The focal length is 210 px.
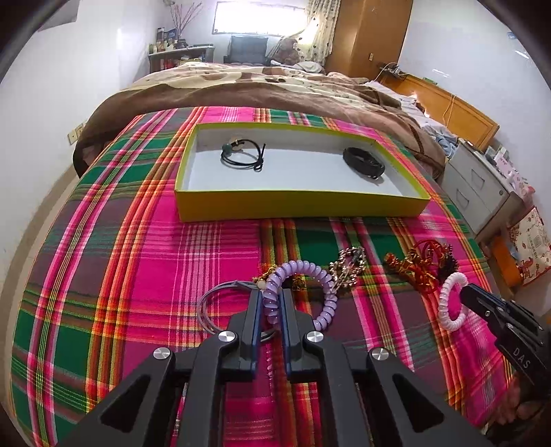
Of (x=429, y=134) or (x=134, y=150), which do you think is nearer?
(x=134, y=150)

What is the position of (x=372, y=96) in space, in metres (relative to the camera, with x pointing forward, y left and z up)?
(1.041, -0.652, 0.951)

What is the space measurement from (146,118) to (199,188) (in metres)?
0.28

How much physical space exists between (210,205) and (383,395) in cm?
16.0

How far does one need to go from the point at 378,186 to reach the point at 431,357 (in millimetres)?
216

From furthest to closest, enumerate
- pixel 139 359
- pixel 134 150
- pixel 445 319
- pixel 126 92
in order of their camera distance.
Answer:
pixel 126 92 > pixel 134 150 > pixel 445 319 > pixel 139 359

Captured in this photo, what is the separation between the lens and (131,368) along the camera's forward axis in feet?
0.30

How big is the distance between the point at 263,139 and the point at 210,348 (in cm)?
26.6

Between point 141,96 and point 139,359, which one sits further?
point 141,96

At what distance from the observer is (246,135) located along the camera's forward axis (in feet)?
0.85

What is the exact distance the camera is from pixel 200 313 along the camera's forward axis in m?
0.13

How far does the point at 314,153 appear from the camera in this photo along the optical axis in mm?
276

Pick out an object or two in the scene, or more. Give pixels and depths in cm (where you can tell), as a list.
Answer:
- yellow tray [299,206]: 17.8 cm
- black band [363,165]
- purple coil bracelet [310,271]
- gold chain [347,264]
- brown blanket [261,89]: 69.8 cm
- black cord bracelet [242,156]

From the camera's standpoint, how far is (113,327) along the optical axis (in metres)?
0.11

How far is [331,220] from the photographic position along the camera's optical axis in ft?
0.65

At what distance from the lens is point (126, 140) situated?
0.25m

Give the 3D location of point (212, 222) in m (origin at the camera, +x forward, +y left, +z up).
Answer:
(0.175, 0.051, 0.015)

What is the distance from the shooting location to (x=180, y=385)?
0.06 m
